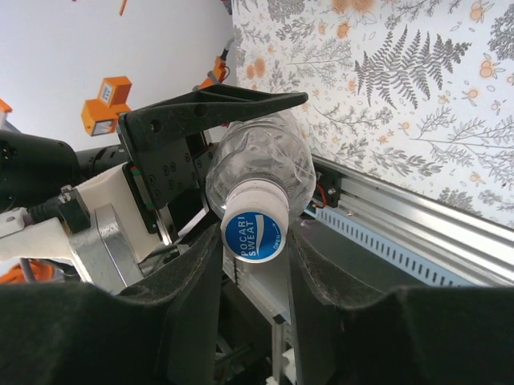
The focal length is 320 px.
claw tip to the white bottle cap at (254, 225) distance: 19 mm.
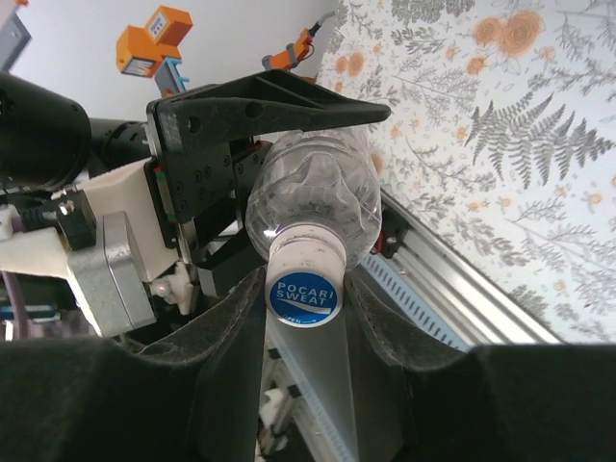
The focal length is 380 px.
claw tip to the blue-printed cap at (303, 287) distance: 18 mm.
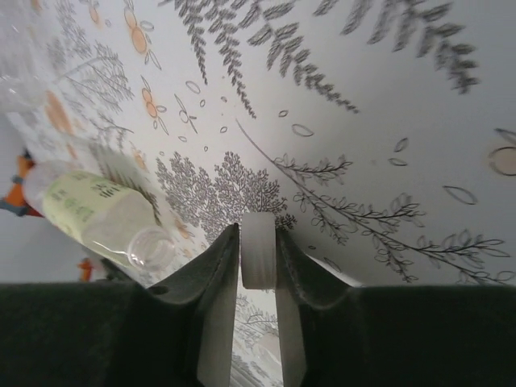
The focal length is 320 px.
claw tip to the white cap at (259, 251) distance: 14 mm.
